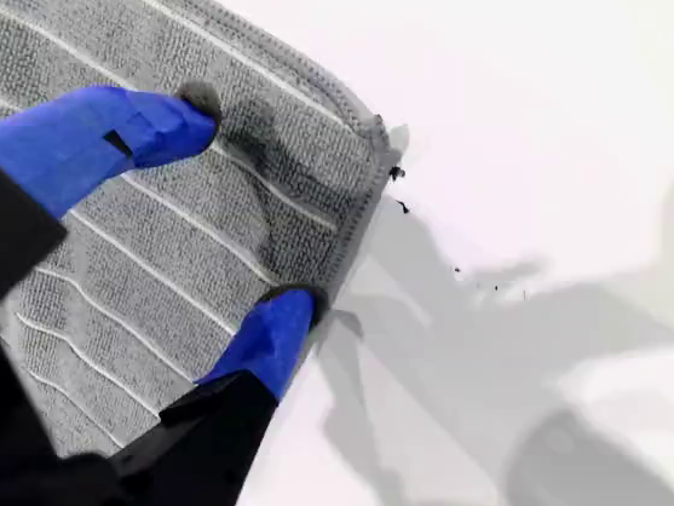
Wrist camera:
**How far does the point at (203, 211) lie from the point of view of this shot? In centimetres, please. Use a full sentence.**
The point at (203, 211) lies at roughly 16.0 centimetres from the camera.

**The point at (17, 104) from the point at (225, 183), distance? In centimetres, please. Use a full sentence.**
The estimated distance from the point at (225, 183) to the point at (17, 104) is 6.7 centimetres.

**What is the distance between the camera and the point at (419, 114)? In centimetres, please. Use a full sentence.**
The point at (419, 114) appears at a camera distance of 13.0 centimetres.

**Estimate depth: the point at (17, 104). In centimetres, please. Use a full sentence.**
Seen from the camera, the point at (17, 104) lies at a depth of 16.1 centimetres.

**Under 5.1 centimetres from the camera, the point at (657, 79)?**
No

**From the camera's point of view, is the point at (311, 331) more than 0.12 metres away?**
Yes

